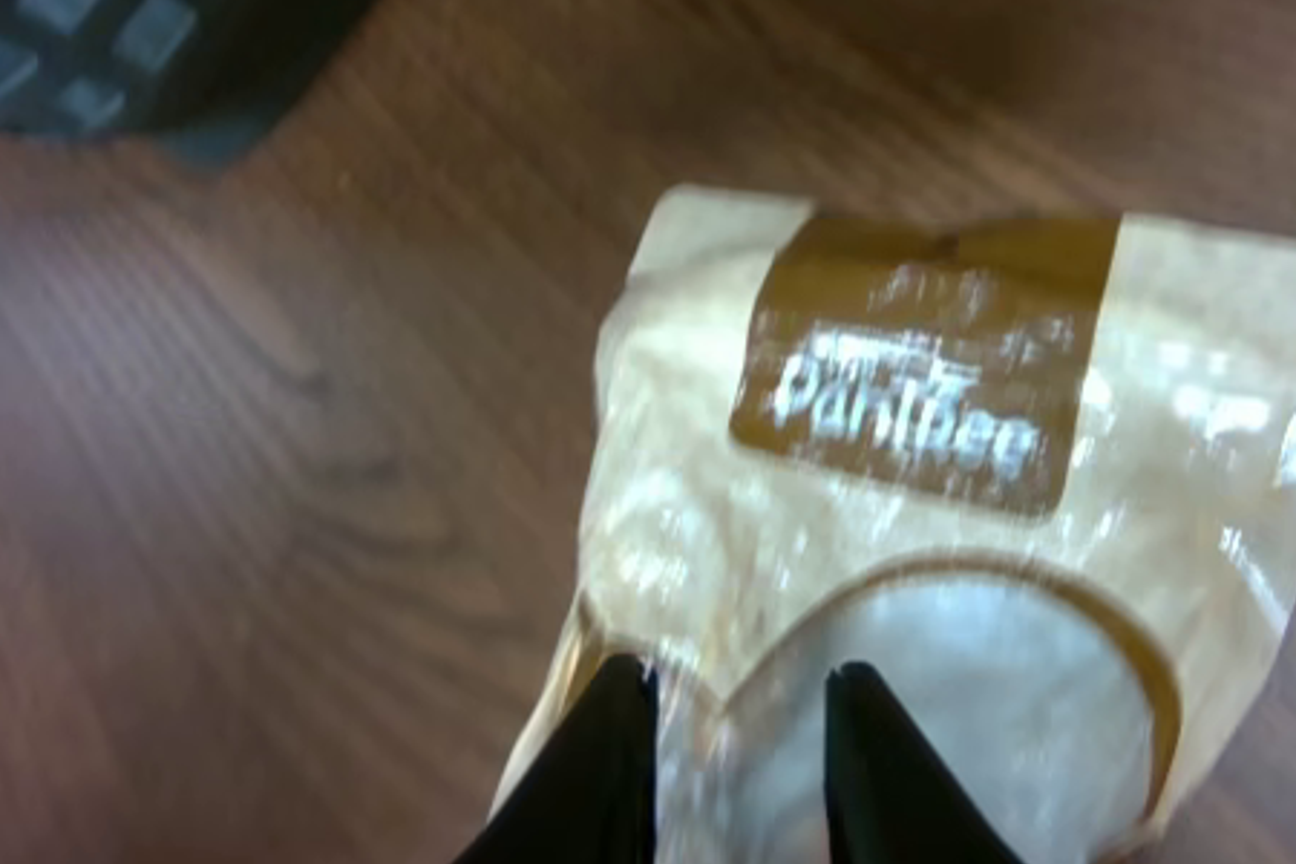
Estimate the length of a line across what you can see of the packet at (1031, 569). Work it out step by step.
Real size ≈ 13.6 cm
Endpoints: (589, 495), (1285, 613)
Apparent size = √((1285 − 589)² + (613 − 495)²) = 706 px
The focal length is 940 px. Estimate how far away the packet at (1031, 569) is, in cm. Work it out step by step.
Depth = focal length × real size / apparent size = 940 × 13.6 / 706 = 18.1 cm
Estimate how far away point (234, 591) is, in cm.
26.7
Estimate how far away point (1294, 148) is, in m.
0.189
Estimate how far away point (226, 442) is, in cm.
28.2
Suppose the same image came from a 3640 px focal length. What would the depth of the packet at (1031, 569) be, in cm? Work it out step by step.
Depth = focal length × real size / apparent size = 3640 × 13.6 / 706 = 70.1 cm
